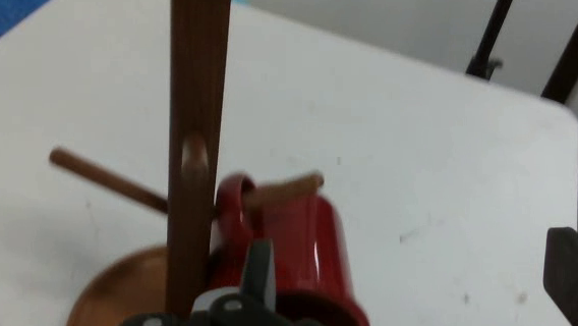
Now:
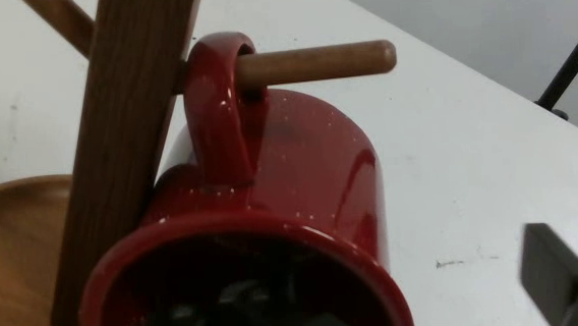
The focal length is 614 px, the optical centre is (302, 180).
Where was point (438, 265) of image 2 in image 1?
[401, 239]
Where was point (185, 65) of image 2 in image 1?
[216, 208]
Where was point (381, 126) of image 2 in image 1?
[344, 139]
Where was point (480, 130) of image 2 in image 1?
[421, 118]
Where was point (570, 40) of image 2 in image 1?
out of view
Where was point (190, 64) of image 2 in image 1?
[218, 207]
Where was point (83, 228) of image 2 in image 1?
[178, 296]
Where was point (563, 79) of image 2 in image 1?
[489, 41]
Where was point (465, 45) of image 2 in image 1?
[410, 11]
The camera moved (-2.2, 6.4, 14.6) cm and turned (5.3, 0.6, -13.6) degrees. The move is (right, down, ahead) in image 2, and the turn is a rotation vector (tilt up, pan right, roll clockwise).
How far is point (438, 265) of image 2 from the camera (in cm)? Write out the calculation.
Match in image 1: (401, 239)
Lens distortion: small
With the camera's turn undone = (401, 239) rotated by (-5.3, -0.6, 13.6) degrees = (372, 318)
Shift in x = 372 - 438 = -66 px
Pixels from centre = 372 - 302 = 70 px
Depth = (focal length * move right - pixels from centre * move ahead) / shift = (614 * (-2.2) - 70 * 14.6) / (-66) = (-1350.8 - 1022) / (-66) = -2372.8 / (-66) = 36.0 cm
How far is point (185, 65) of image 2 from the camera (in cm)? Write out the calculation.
Match in image 1: (216, 208)
Lens distortion: small
With the camera's turn undone = (216, 208) rotated by (-5.3, -0.6, 13.6) degrees = (198, 243)
Shift in y = 243 - 65 = 178 px
Pixels from centre = 243 - 180 = 63 px
Depth = (focal length * move down - pixels from centre * move ahead) / shift = (614 * 6.4 - 63 * 14.6) / 178 = (3929.6 - 919.8) / 178 = 3009.8 / 178 = 16.9 cm
